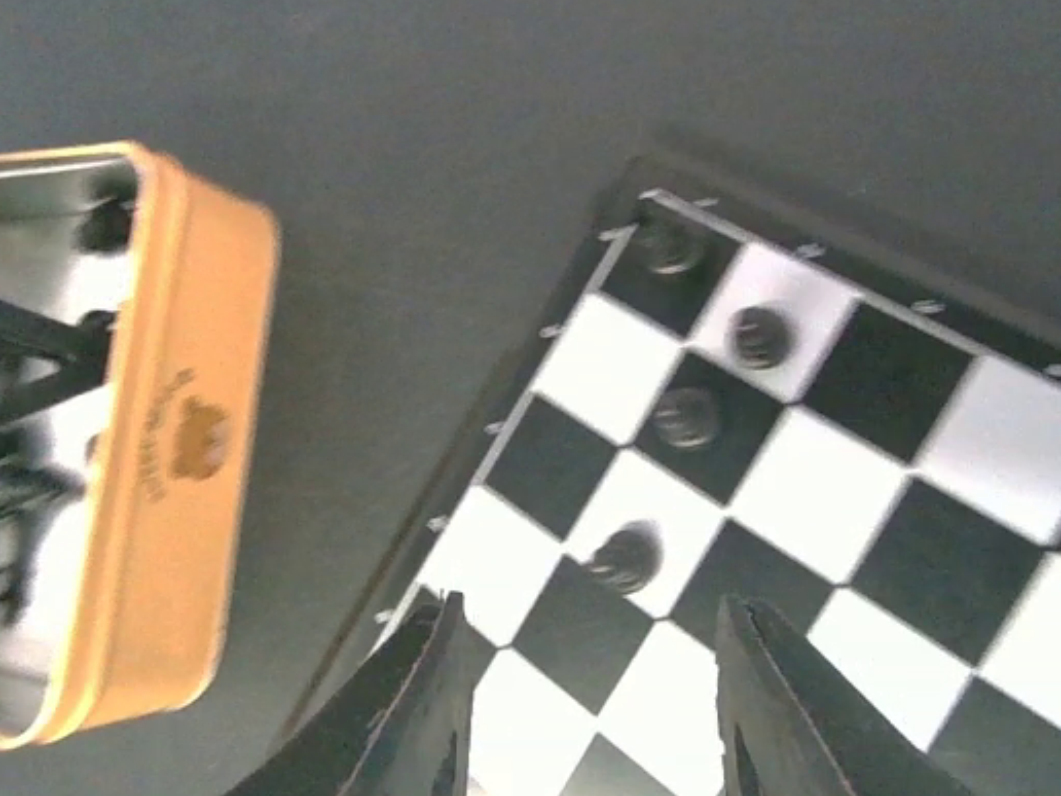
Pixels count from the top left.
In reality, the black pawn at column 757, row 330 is 15 mm wide.
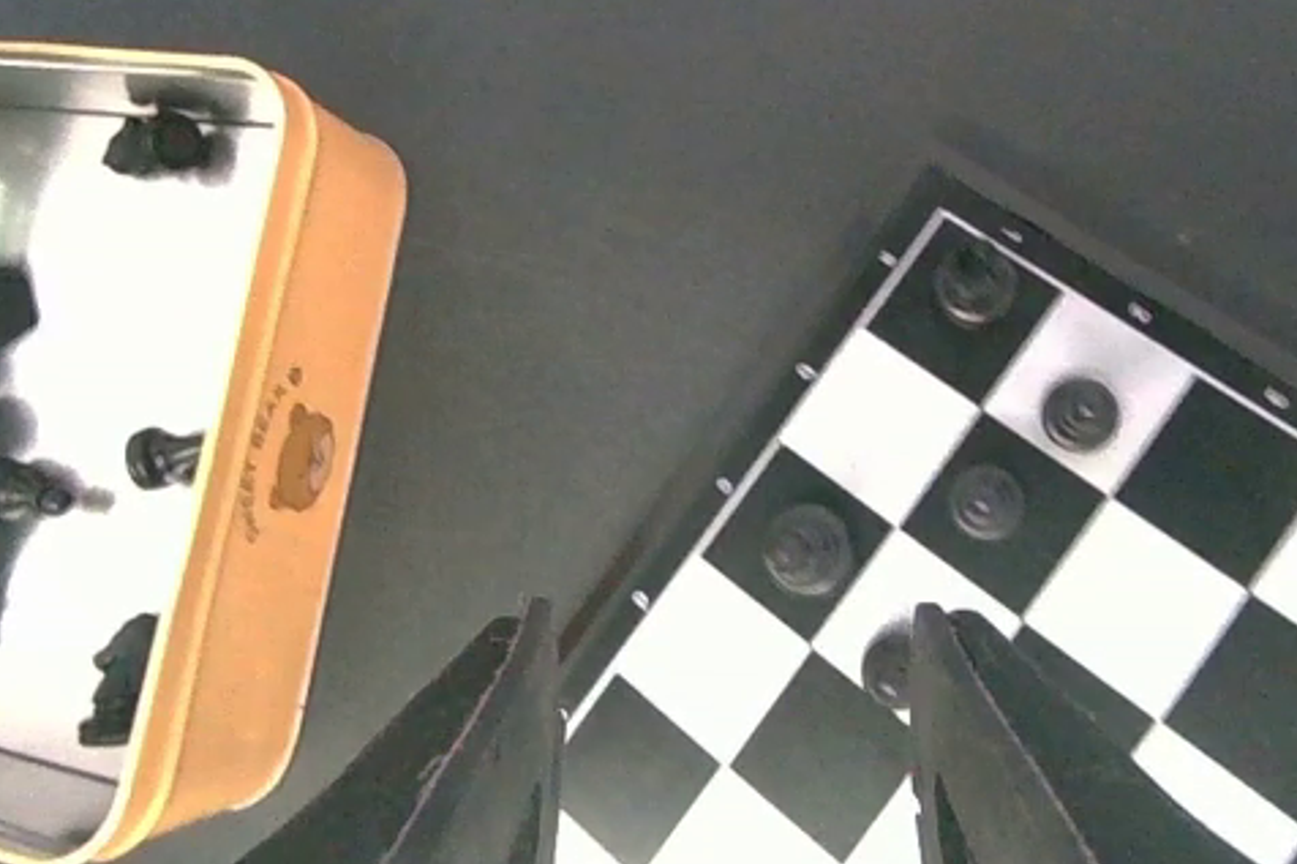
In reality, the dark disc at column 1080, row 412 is 15 mm wide.
